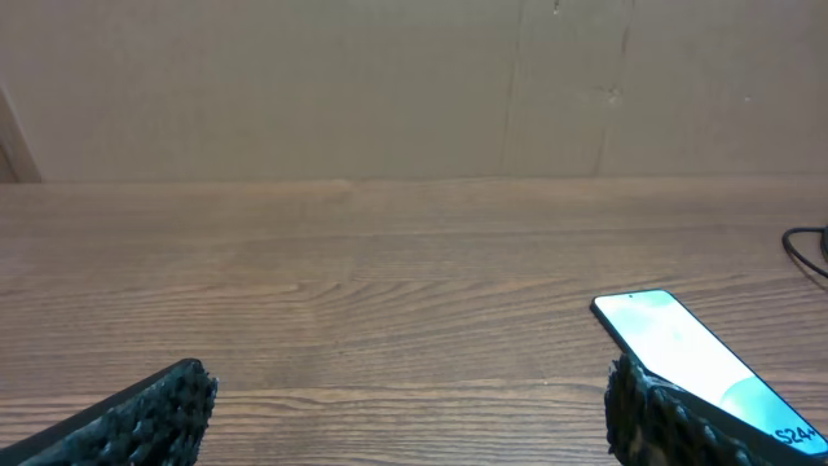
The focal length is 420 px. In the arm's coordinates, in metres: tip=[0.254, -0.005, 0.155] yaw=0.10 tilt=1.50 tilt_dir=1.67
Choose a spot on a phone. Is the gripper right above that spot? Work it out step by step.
Phone: pixel (653, 328)
Going straight down, the gripper lands: below the image
Error right in the image ~ 0.195 m
Error up in the image ~ 0.189 m
Image right, in the arm's axes = (cos(yaw), sin(yaw)) = (cos(0.10), sin(0.10)) = (0.995, 0.100)
Image up, in the arm's axes = (-sin(yaw), cos(yaw)) = (-0.100, 0.995)
Move = error right * image right + error up * image up = 0.195 * (0.995, 0.100) + 0.189 * (-0.100, 0.995) = (0.175, 0.208) m
New position = tip + move = (0.254, -0.005) + (0.175, 0.208) = (0.429, 0.203) m
Length of the move = sqrt(0.175**2 + 0.208**2) = 0.272 m
Lined up (within 0.02 m)? 0.272 >= 0.02, so no
